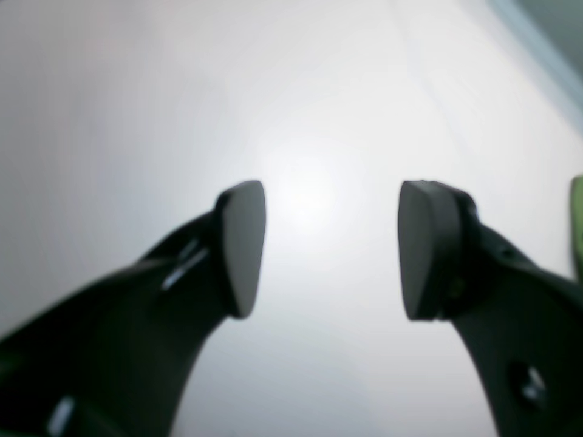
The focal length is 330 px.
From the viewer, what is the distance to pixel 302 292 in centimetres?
24.0

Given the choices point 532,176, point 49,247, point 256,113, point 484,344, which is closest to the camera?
point 484,344

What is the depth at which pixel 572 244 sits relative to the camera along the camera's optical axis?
0.364 meters

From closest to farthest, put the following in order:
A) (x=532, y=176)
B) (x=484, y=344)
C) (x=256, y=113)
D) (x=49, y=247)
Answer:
(x=484, y=344) < (x=49, y=247) < (x=256, y=113) < (x=532, y=176)

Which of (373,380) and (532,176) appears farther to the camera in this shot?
(532,176)

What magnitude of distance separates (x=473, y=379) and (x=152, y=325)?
29.2cm

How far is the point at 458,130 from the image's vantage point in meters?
0.350

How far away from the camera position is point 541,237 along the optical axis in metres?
0.346

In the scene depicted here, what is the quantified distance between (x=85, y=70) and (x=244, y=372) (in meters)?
0.228

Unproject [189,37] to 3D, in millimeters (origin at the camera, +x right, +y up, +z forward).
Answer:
(-81, 146, 279)

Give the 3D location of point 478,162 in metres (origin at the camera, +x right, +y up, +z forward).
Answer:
(0.209, 0.063, 0.346)

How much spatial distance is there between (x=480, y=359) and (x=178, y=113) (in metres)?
0.246

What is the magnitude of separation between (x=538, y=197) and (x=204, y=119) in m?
0.382

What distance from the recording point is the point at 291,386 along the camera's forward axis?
21.8 centimetres

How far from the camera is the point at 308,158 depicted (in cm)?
27.7

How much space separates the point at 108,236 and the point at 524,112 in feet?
1.609

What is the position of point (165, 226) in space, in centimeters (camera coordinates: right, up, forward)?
(-8.0, -0.5, 22.6)

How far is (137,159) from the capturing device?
235 millimetres

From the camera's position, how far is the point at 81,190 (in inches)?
8.60

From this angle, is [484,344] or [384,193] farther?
[384,193]

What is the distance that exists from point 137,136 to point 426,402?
0.287 meters

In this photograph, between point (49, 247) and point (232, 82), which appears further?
point (232, 82)

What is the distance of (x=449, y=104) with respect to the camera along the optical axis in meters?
0.358
